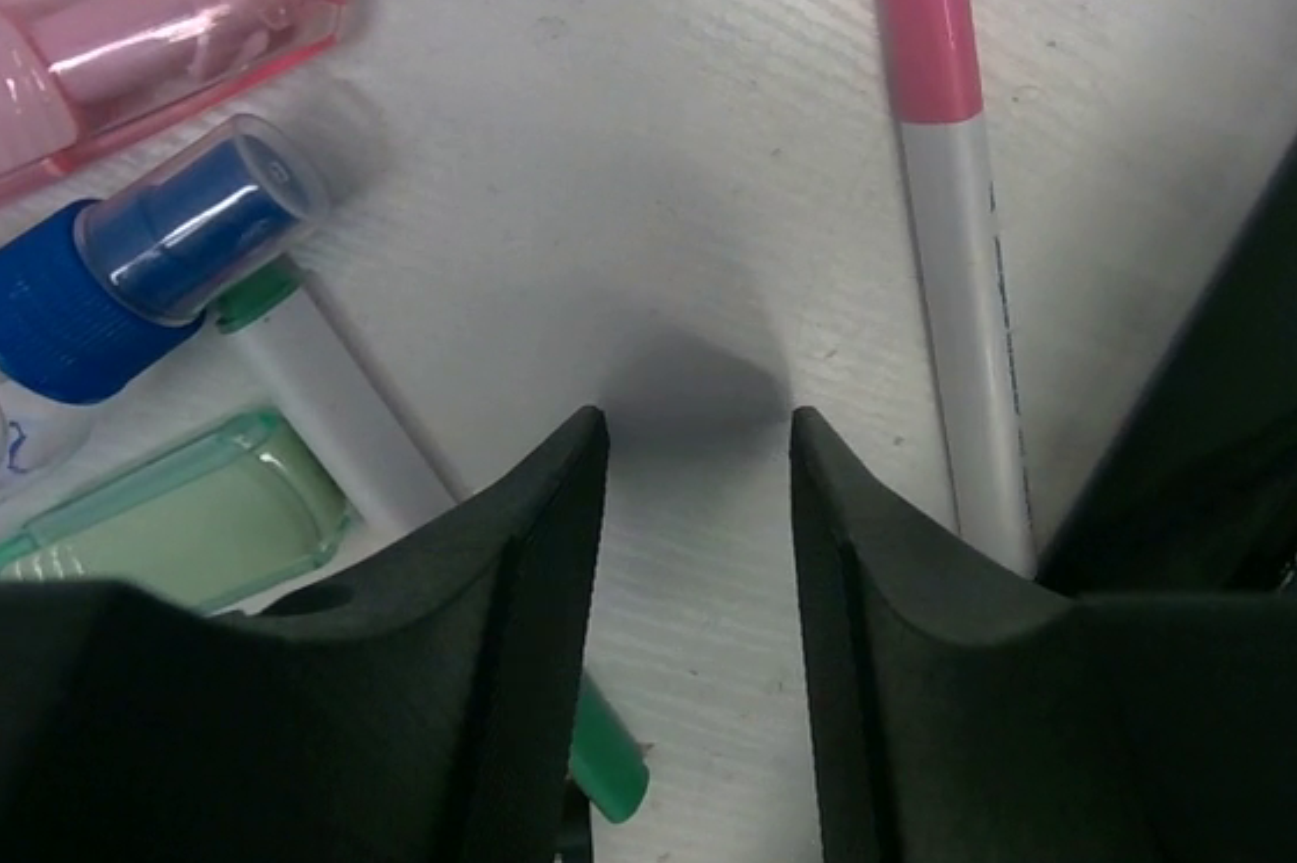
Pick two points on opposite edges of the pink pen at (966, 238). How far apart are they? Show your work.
Physical span ≈ 1.3 cm
Edges: (918, 245), (996, 234)
Span in the image = √((996 - 918)² + (245 - 234)²) = 79 px
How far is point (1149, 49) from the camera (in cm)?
14.2
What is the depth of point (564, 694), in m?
0.12
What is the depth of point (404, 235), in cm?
13.7
